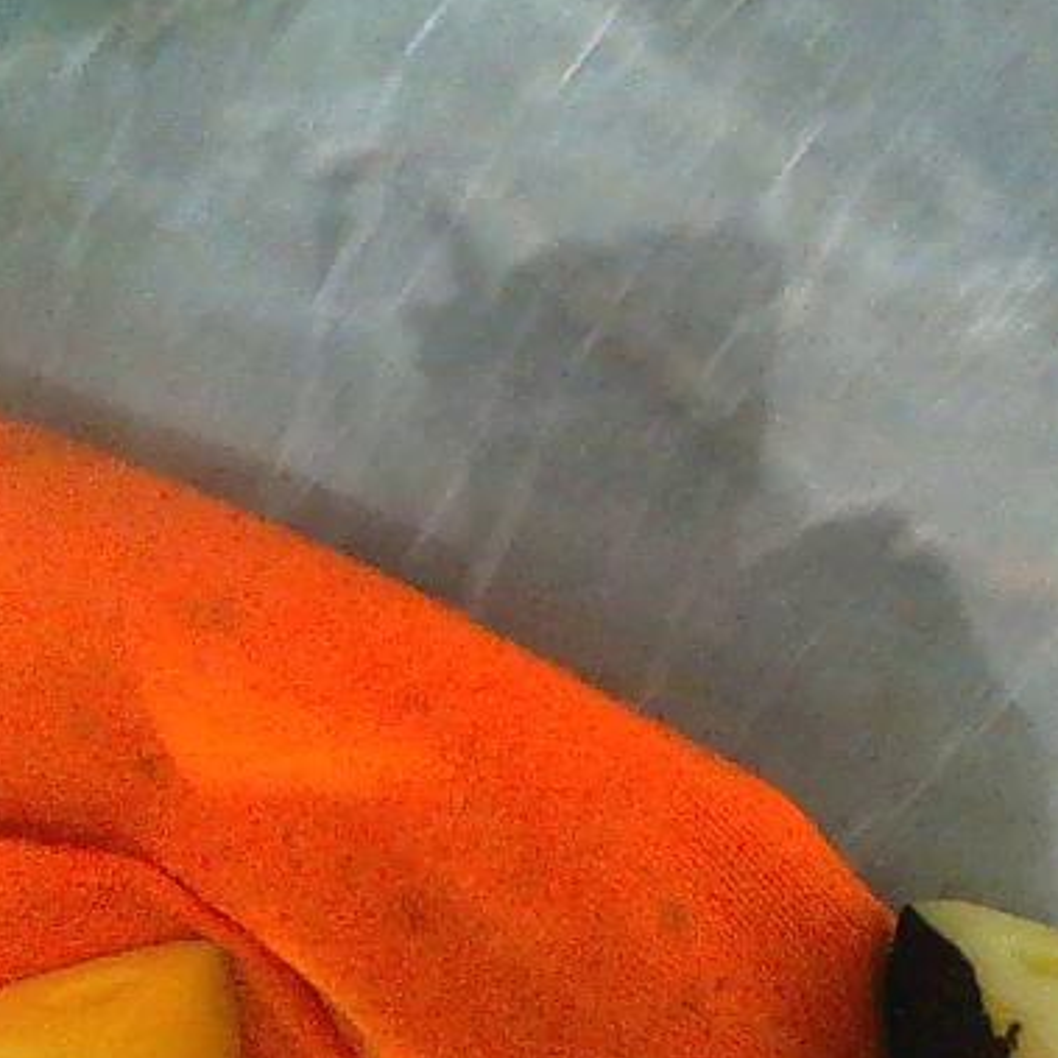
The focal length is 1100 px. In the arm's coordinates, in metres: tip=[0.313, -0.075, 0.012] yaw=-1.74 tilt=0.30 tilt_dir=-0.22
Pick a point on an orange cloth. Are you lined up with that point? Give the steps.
Orange cloth: pixel (20, 710)
Going straight down, the gripper lands at: (558, 964)
Gap right in the image: about -0.043 m
Gap up in the image: about 0.024 m
Image right, in the arm's axes = (cos(yaw), sin(yaw)) = (cos(-1.74), sin(-1.74)) = (-0.168, -0.986)
Image up, in the arm's axes = (-sin(yaw), cos(yaw)) = (0.986, -0.168)
Move = gap right * image right + gap up * image up = -0.043 * (-0.168, -0.986) + 0.024 * (0.986, -0.168) = (0.031, 0.038) m
Target = tip + move = (0.313, -0.075) + (0.031, 0.038) = (0.344, -0.037) m
Length of the move = sqrt(0.031^2 + 0.038^2) = 0.049 m
Lined up (within 0.02 m)? 0.049 >= 0.02, so no
